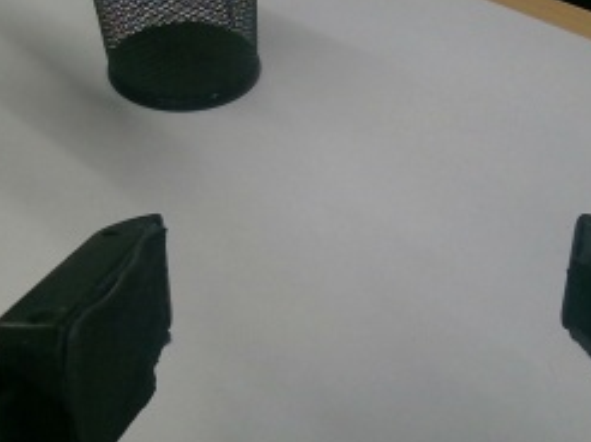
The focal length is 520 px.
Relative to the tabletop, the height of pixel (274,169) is 0.0 centimeters.
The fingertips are 8.0 centimeters off the tabletop.
